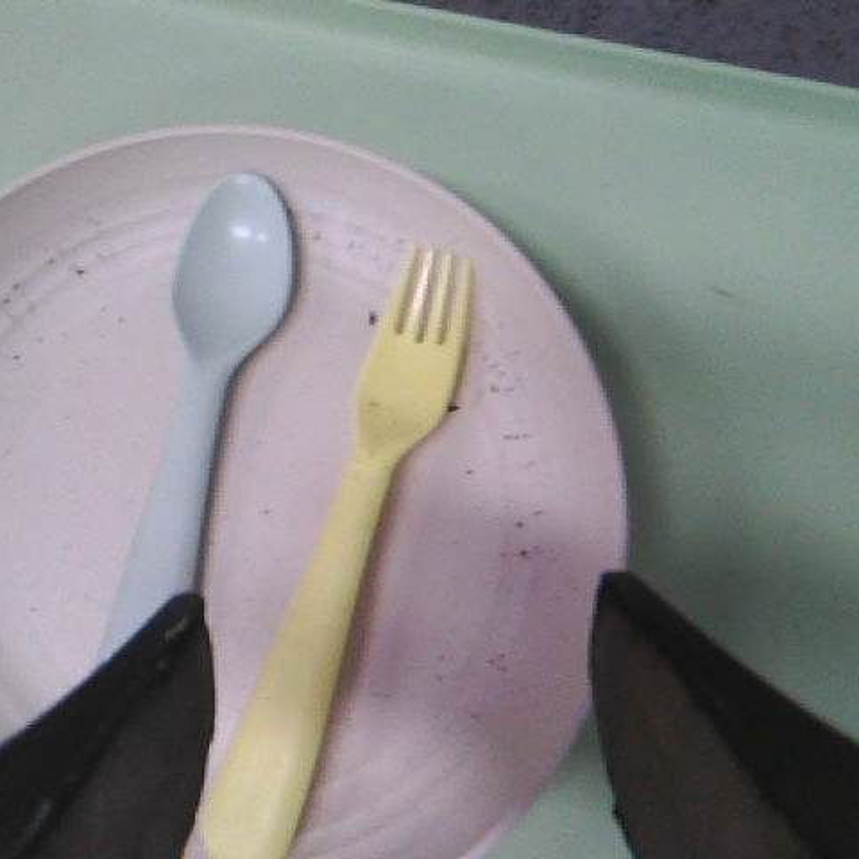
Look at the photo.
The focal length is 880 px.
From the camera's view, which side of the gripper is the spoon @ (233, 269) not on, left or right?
right
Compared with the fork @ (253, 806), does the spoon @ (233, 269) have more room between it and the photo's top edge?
no
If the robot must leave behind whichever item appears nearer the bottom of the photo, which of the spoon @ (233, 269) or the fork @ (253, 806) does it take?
the spoon
